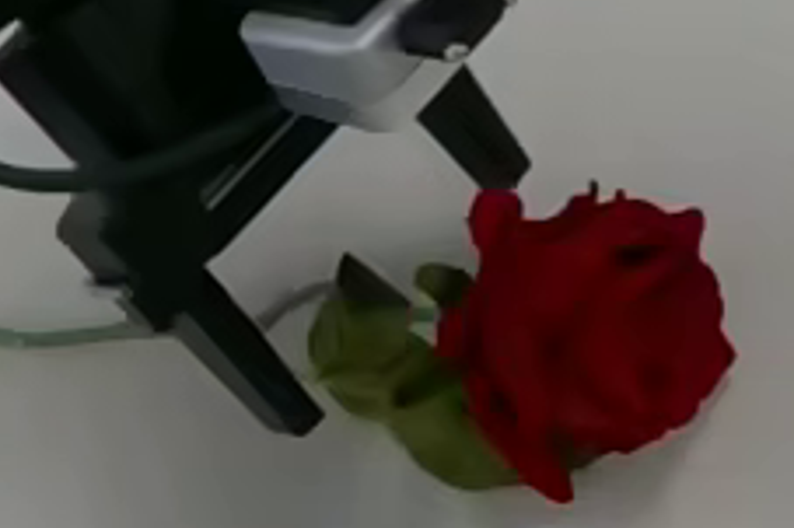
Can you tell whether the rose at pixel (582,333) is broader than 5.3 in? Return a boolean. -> False
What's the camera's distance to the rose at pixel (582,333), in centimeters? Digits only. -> 35.2
